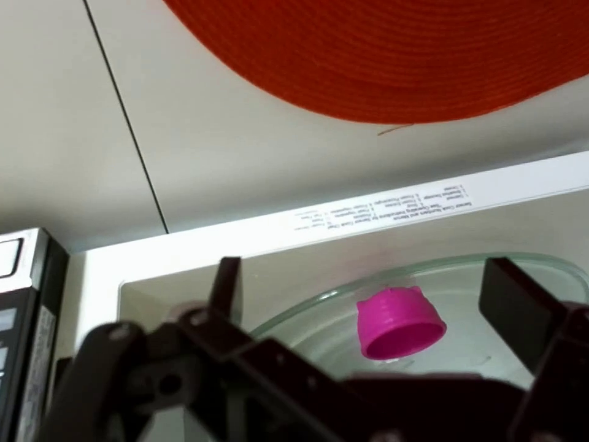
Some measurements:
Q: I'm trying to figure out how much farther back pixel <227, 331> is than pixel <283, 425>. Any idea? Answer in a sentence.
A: Pixel <227, 331> is 27 mm farther back.
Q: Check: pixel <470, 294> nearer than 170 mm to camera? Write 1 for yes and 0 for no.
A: 0
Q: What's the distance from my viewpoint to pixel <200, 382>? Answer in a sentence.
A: The depth is 115 mm.
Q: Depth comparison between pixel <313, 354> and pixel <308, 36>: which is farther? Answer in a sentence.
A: That's pixel <313, 354>.
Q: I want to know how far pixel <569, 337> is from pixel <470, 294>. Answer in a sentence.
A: They're about 272 mm apart.
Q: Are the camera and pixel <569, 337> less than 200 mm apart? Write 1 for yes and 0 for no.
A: 1
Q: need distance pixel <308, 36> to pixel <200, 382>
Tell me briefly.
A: Around 194 mm.
